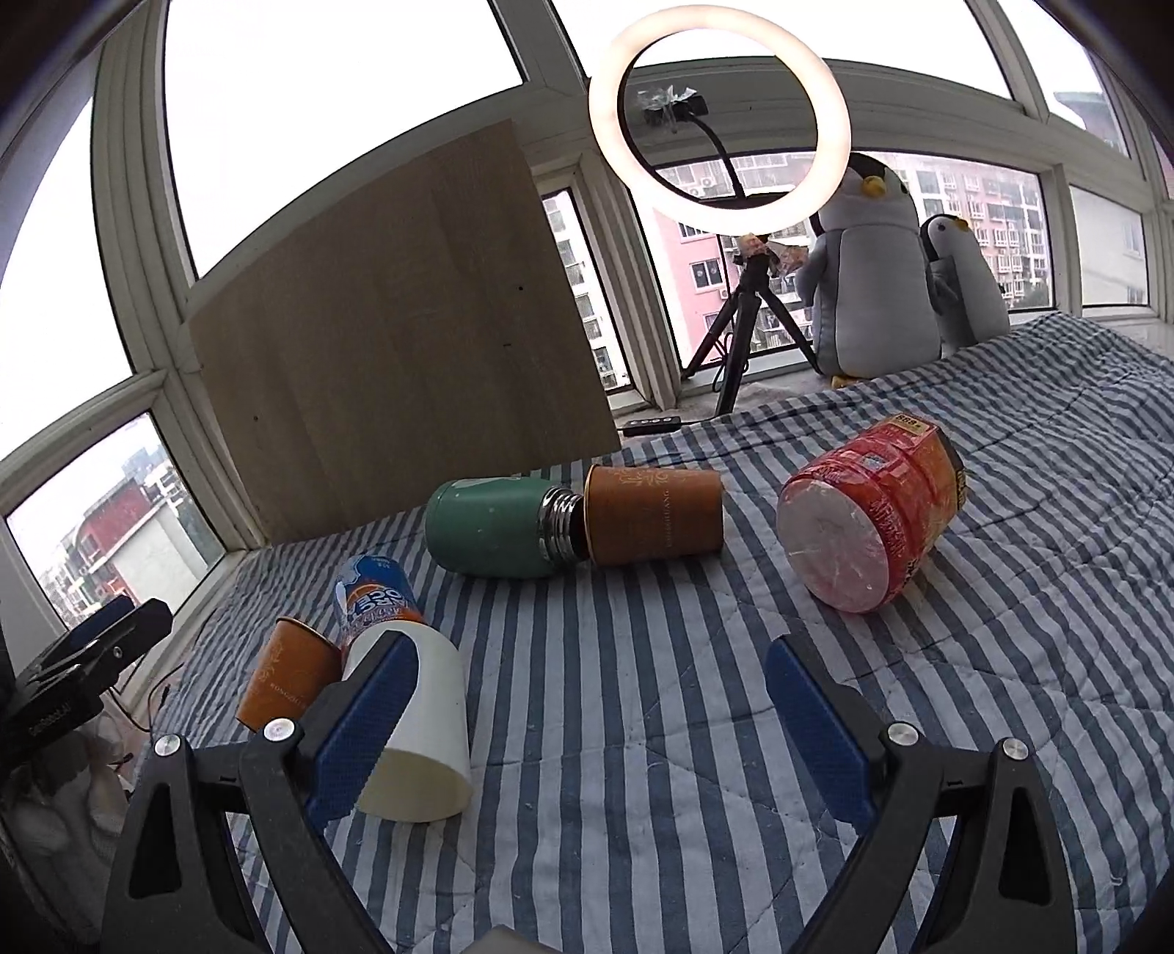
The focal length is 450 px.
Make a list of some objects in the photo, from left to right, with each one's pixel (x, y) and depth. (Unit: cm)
brown paper cup: [296, 663]; 24.8 cm
blue can: [370, 589]; 28.2 cm
white paper cup: [422, 773]; 16.6 cm
wooden board: [423, 331]; 46.1 cm
green thermos bottle: [516, 528]; 31.0 cm
brown paper cup: [632, 514]; 28.2 cm
black tripod: [753, 287]; 42.4 cm
red plastic canister: [856, 522]; 18.5 cm
gray penguin plush toy: [865, 281]; 41.0 cm

